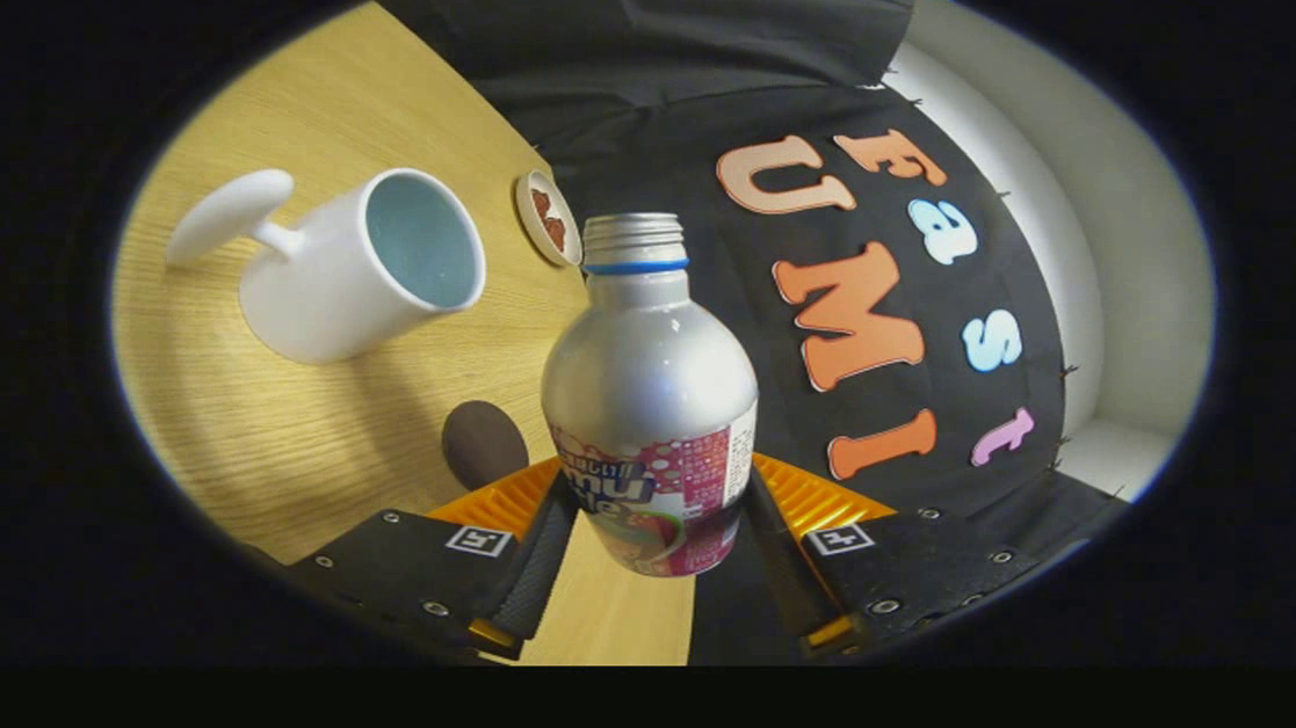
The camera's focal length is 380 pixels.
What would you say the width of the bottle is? 0.062 metres
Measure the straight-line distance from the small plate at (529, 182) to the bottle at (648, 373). 0.481 metres
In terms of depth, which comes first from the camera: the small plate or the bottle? The bottle
